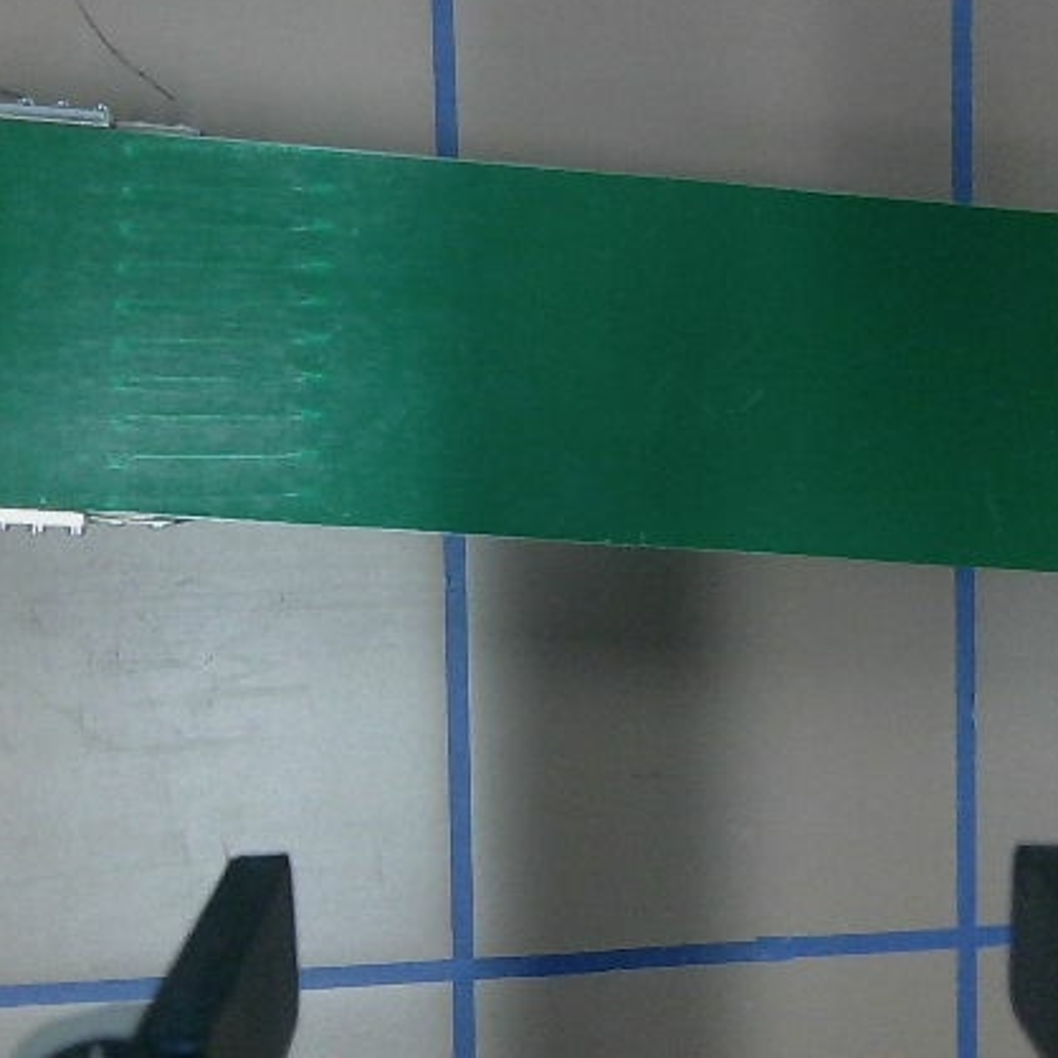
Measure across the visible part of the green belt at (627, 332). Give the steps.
Physical size ≈ 14.7 cm
Edges: (617, 542), (636, 178)
Apparent size = √((636 − 617)² + (542 − 178)²) = 364 px
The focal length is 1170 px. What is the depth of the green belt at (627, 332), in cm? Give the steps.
Depth = focal length × physical size / apparent size = 1170 × 14.7 / 364 = 47.2 cm
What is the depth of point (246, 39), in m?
0.53
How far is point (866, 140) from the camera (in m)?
0.55
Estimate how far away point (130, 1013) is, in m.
0.53
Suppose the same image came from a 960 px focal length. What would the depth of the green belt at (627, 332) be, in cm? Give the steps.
Depth = focal length × physical size / apparent size = 960 × 14.7 / 364 = 38.8 cm
